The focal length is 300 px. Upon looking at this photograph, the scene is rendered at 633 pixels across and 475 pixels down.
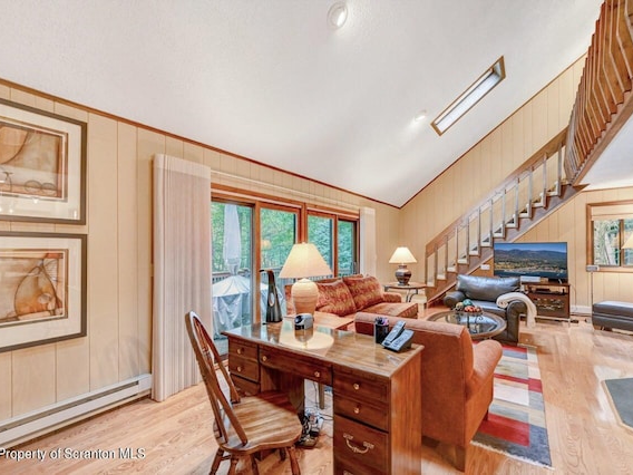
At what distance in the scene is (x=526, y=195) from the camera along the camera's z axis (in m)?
6.04

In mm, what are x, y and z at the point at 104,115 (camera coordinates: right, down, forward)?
(-1712, -981, 2348)

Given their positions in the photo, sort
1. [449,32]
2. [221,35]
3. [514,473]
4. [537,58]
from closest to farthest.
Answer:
[514,473] → [221,35] → [449,32] → [537,58]

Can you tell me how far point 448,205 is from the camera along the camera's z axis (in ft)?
22.4

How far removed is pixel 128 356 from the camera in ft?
8.13

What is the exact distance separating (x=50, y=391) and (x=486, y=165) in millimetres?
7516

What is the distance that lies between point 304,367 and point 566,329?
509 cm

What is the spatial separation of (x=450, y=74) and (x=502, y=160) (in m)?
3.44

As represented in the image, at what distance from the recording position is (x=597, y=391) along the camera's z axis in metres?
2.73

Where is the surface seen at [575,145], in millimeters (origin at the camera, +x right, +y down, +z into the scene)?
(3368, -1197, 3975)

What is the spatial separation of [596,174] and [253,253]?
470 cm

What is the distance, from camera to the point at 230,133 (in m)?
3.04

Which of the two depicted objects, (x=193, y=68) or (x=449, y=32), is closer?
(x=193, y=68)

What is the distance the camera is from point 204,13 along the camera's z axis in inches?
77.9

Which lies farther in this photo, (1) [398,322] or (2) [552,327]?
(2) [552,327]

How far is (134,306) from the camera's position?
2525 millimetres

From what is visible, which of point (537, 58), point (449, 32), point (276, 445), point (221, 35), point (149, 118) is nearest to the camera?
point (276, 445)

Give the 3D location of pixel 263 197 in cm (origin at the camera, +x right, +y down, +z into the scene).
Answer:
(-68, -50, 375)

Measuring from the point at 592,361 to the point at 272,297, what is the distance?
371 cm

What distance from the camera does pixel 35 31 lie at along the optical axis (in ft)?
5.69

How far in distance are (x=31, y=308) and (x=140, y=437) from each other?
1.17 m

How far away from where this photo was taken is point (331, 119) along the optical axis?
11.4ft

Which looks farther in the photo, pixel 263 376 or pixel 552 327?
pixel 552 327
